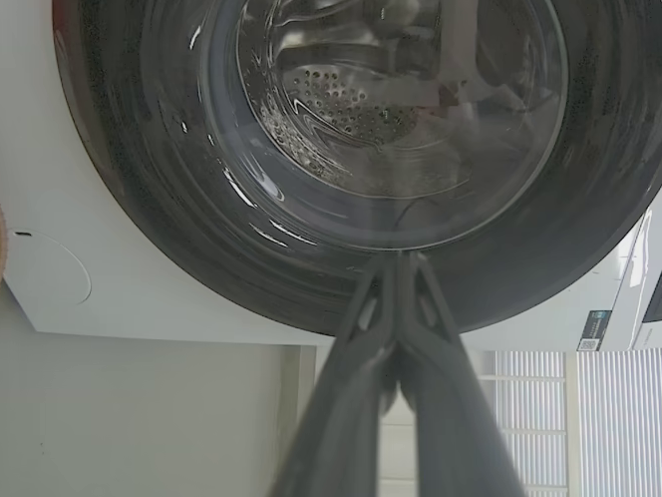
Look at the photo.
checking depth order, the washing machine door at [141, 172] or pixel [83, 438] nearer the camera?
the washing machine door at [141, 172]
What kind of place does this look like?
Indoors, in a bright room
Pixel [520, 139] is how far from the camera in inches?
about 16.3 inches
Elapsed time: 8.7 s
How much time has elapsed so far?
8.7 s
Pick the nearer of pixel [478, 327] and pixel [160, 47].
pixel [160, 47]
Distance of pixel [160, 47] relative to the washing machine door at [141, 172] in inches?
about 4.3 inches
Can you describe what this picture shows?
A gripper with closed dark grey fingers reaches toward the round glass door of a white front-loading washing machine, with the perforated metal drum visible through the glass.
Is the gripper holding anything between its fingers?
No, nothing visible
